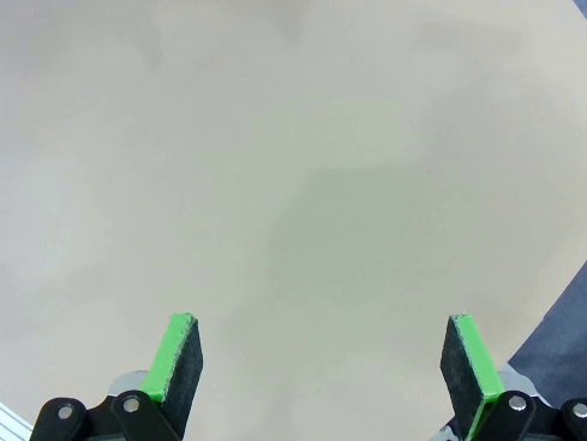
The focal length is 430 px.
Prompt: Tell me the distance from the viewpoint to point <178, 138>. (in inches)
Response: Roughly 10.9 in.

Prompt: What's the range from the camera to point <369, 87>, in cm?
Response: Looks like 28.5 cm.

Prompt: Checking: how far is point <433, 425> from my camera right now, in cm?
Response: The depth is 36.4 cm.

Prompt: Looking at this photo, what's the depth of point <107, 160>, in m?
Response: Estimated at 0.275 m.

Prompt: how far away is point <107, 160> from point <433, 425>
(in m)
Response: Somewhere around 0.361 m.

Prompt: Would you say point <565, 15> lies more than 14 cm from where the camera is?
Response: yes

